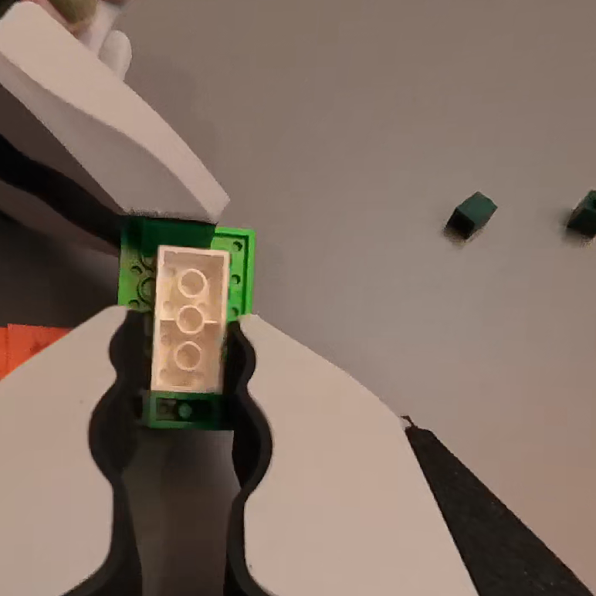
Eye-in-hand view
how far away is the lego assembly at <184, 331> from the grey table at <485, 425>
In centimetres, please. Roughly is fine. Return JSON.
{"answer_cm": 9}

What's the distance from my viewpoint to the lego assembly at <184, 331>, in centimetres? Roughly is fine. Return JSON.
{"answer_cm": 13}

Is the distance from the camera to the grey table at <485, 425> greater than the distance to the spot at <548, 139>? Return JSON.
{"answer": false}

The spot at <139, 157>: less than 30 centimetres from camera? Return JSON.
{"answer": true}

